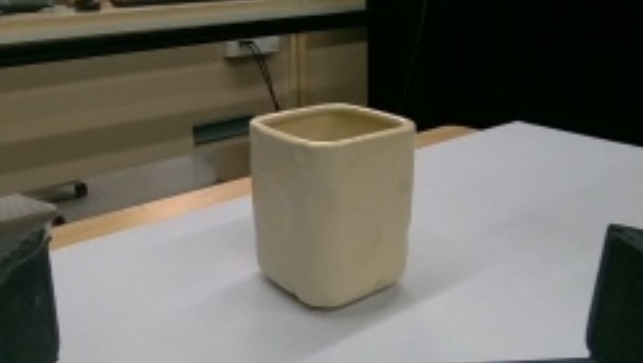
The width of the cup is 9.6 cm.
Based on the photo, the length of the cup is estimated at 13.5 cm.
The camera is separated from the cup by 29.5 cm.
